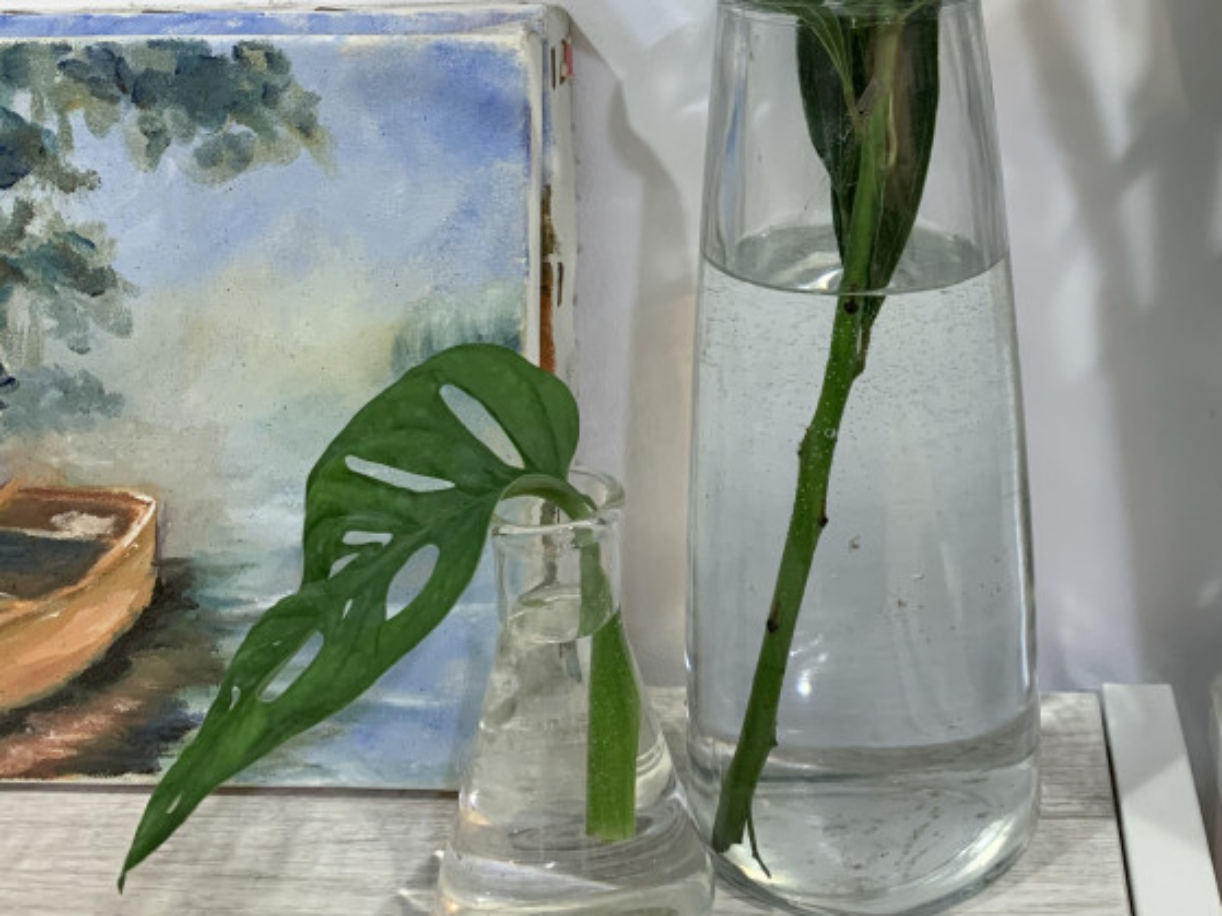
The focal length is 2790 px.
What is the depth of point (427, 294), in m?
0.772
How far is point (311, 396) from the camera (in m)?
0.778
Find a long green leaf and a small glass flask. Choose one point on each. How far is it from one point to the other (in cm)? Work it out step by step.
Long green leaf: pixel (366, 560), depth ≈ 67.9 cm
Small glass flask: pixel (567, 794), depth ≈ 68.3 cm
Gap across the image ≈ 7.5 cm
Depth gap = 68.3 - 67.9 = 0.4 cm
Total distance = √(gap across the image² + depth gap²) = √(7.5² + 0.4²) = 7.5 cm
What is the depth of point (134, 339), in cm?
77.9
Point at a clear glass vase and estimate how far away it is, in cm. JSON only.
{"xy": [858, 442], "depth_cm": 70.5}
